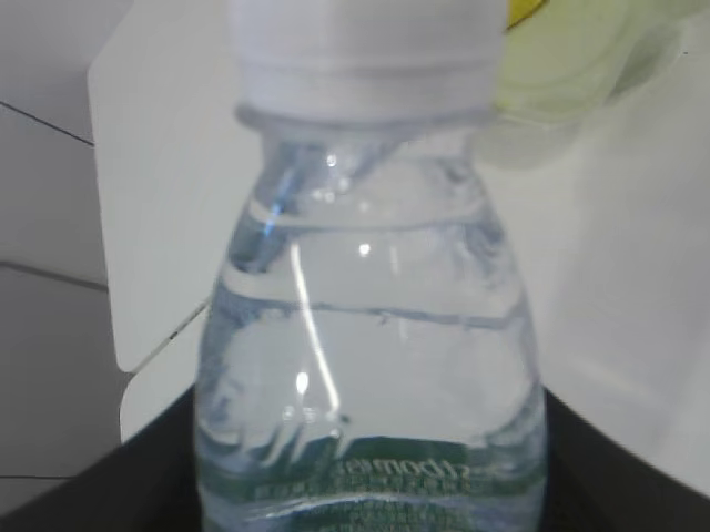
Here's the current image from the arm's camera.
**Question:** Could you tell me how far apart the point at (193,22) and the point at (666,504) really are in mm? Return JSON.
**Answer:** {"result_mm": 756}

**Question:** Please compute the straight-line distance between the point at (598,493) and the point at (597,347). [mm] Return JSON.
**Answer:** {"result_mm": 215}

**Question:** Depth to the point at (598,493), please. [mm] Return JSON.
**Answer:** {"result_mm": 68}

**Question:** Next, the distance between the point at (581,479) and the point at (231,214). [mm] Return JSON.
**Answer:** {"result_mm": 466}

